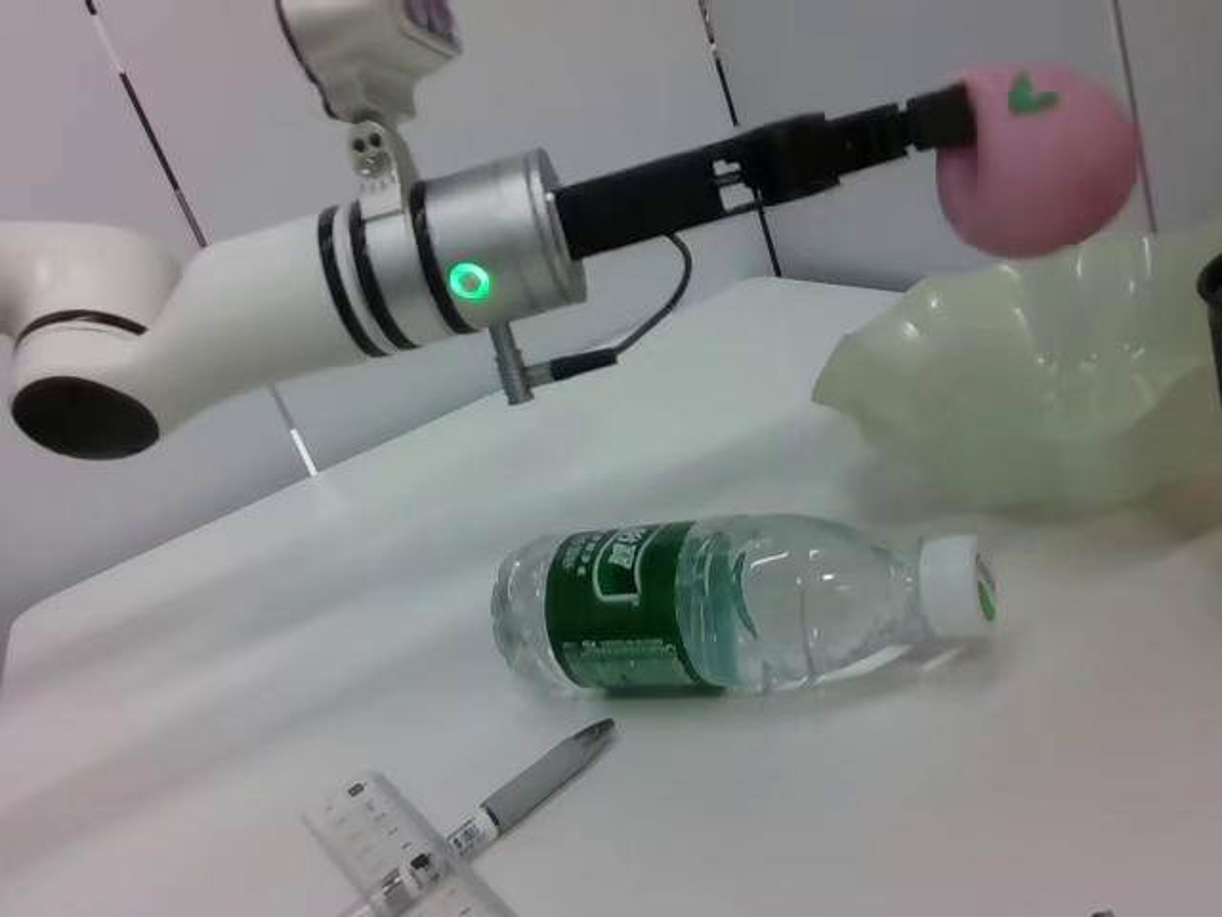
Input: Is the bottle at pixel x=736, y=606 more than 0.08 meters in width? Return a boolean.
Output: false
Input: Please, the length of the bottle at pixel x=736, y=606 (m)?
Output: 0.181 meters
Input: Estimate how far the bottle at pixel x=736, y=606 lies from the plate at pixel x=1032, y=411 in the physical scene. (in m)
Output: 0.222 meters
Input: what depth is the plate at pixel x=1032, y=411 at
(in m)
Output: 0.531 meters
